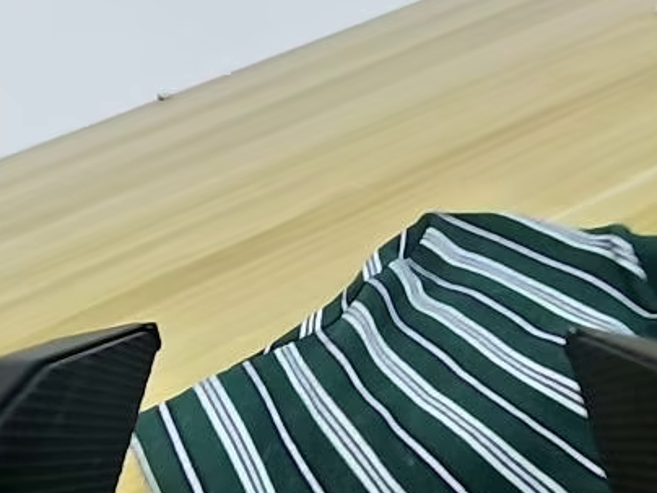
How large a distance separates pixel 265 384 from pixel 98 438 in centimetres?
14.0

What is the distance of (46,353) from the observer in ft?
0.224

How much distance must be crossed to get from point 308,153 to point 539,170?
0.183m

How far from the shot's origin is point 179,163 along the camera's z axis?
0.468 m

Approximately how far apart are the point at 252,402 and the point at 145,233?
0.660ft

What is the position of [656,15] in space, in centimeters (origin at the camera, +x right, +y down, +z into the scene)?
(29.9, -20.9, 46.0)

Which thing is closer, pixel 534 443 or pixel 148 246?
pixel 534 443

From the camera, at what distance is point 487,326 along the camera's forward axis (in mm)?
207

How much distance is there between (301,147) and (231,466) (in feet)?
0.972

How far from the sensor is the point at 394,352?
8.17 inches

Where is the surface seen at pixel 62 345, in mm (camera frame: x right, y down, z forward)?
(-39, 15, 73)

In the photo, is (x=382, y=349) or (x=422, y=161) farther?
(x=422, y=161)

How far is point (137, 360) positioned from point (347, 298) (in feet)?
0.525

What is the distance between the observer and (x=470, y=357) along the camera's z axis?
0.642ft

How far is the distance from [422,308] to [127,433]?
16.0 cm

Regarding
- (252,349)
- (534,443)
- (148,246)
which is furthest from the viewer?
(148,246)

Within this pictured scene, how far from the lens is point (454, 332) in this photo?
207mm

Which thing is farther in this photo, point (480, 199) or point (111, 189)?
point (111, 189)

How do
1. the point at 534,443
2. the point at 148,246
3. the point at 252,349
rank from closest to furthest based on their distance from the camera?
the point at 534,443 → the point at 252,349 → the point at 148,246

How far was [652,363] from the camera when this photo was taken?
6.7 centimetres

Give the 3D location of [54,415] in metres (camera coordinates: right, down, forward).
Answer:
(-0.037, 0.023, 0.066)

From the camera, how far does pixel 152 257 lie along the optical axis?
33.2 centimetres

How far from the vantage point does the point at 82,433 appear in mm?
71
